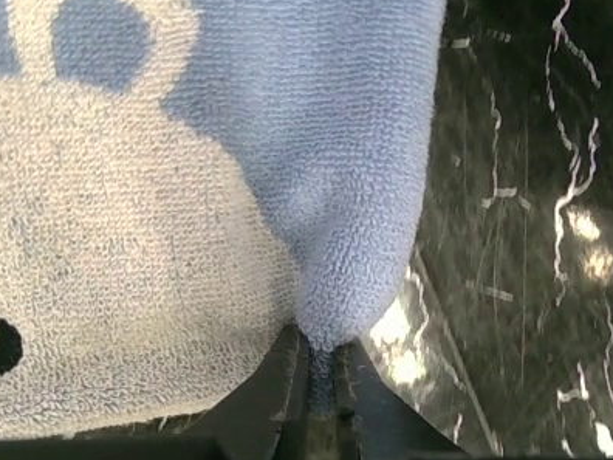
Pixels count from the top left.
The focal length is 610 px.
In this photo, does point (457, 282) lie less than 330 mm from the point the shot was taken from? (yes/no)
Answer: yes
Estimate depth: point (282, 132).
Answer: 134 mm
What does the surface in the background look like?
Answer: It is a dark, shiny, marble-like surface with white veins.
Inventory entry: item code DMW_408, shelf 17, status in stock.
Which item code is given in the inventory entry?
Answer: The item code is DMW_408.
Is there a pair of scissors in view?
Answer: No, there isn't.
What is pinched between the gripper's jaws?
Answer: The gripper is pinching the edge of a light blue and cream towel.
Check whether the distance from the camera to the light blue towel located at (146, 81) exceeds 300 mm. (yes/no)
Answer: no
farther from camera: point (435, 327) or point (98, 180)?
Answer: point (435, 327)
